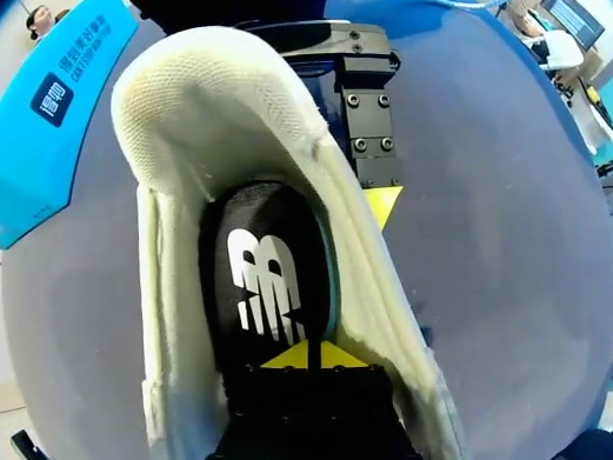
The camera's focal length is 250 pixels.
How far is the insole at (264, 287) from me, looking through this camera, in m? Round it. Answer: 0.10
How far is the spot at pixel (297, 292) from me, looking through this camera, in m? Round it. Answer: 0.11
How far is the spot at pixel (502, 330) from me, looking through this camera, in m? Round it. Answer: 0.13
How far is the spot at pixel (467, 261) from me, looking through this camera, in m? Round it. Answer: 0.14
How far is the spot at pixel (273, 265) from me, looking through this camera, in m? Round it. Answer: 0.10
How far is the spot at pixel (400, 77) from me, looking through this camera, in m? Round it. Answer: 0.18
